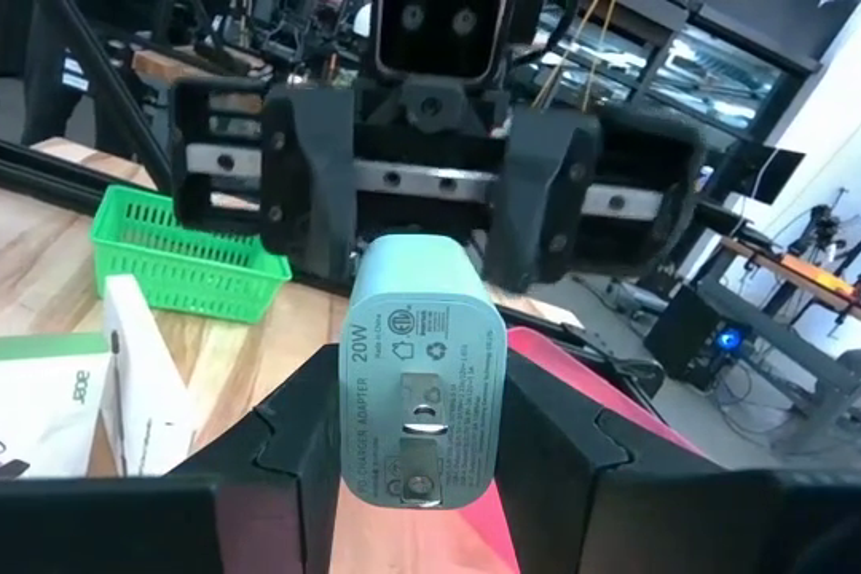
Prompt: How wide must the gripper open to fit around the pale teal plug-in charger block? Roughly is fine. Reply in plain English.
Response: roughly 28 millimetres

Prompt: The pale teal plug-in charger block length? Roughly is fine. Reply in plain English.
Response: About 55 millimetres, I think.

